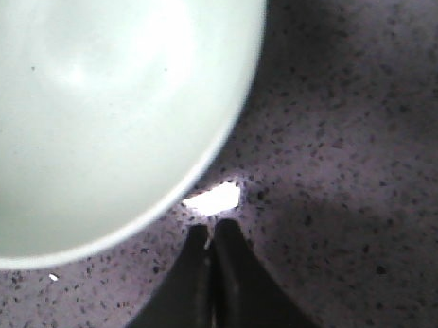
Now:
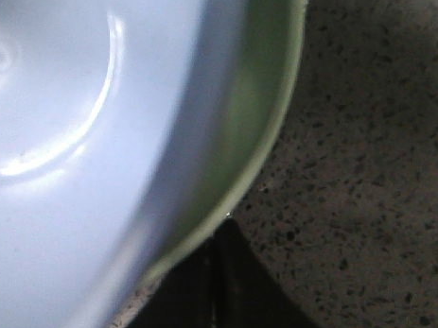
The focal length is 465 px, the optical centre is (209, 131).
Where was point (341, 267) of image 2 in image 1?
[306, 223]
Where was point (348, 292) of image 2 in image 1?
[313, 245]
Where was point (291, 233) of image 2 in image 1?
[262, 193]
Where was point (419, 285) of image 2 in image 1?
[375, 236]
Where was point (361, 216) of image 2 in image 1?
[323, 176]
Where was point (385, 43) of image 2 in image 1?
[341, 20]
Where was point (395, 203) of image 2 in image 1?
[353, 163]
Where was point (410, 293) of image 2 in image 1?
[367, 243]
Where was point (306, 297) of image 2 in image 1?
[275, 251]
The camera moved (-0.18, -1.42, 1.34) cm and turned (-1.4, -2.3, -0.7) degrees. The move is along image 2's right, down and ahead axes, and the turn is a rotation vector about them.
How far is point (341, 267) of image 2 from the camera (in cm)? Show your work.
In image 1: (306, 223)
Lens distortion: small
Corrected for the turn = (306, 223) rotated by (1.4, 2.3, 0.7) degrees = (324, 213)
Shift in y = 213 - 267 = -54 px
Pixels from centre = 213 - 131 = 82 px
Depth = (focal length · move down - pixels from centre · move ahead) / shift = (465 · (-1.42) - 82 · 1.34) / (-54) = (-660.3 - 109.88) / (-54) = -770.18 / (-54) = 14.3 cm
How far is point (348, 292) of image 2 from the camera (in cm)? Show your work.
In image 1: (313, 245)
Lens distortion: small
Corrected for the turn = (313, 245) rotated by (1.4, 2.3, 0.7) degrees = (331, 235)
Shift in y = 235 - 292 = -57 px
Pixels from centre = 235 - 131 = 104 px
Depth = (focal length · move down - pixels from centre · move ahead) / shift = (465 · (-1.42) - 104 · 1.34) / (-57) = (-660.3 - 139.36) / (-57) = -799.66 / (-57) = 14.0 cm
